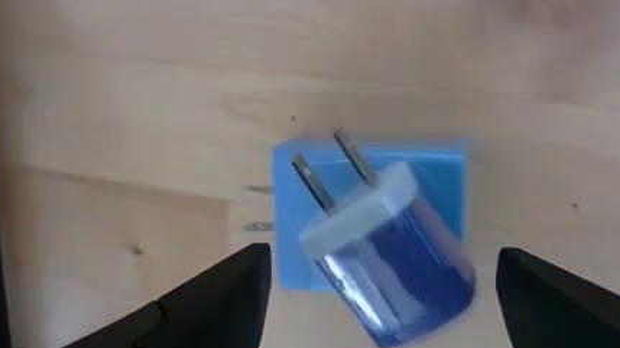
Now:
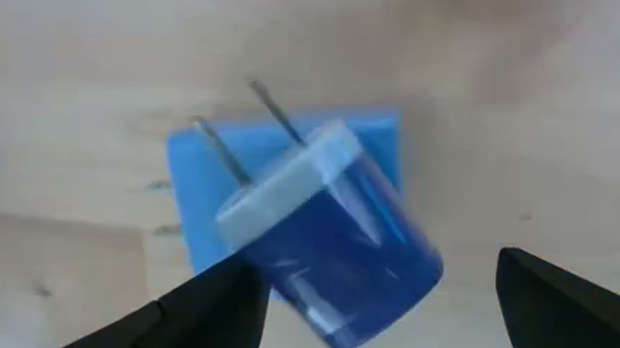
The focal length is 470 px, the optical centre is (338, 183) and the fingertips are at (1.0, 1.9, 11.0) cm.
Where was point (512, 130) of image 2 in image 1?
[571, 127]
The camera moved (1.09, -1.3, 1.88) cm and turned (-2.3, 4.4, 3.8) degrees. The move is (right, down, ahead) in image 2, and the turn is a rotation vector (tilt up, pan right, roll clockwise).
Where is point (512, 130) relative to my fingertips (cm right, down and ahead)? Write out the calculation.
Match in image 1: (571, 127)
Lens distortion: small
With the camera's turn undone = (571, 127) rotated by (2.3, -4.4, -3.8) degrees = (524, 96)
Disparity in y = 96 - 130 = -34 px
Pixels from centre = 96 - 183 = -87 px
Depth = (focal length · move down - pixels from centre · move ahead) / disparity = (470 · (-1.3) - (-87) · 1.88) / (-34) = (-611 - (-163.56)) / (-34) = -447.44 / (-34) = 13.2 cm
Right of the camera = (x - centre x) · depth / focal length = (512 - 338) · 13.2 / 470 = 4.9 cm
Down from the camera = (y - centre y) · depth / focal length = (130 - 183) · 13.2 / 470 = -1.5 cm
Offset = (right, down, depth) - fingertips = (4.9, -1.5, 13.2) - (1.0, 1.9, 11.0) = (3.9, -3.4, 2.2) cm
If I closed now, would that point be between the fingertips? no
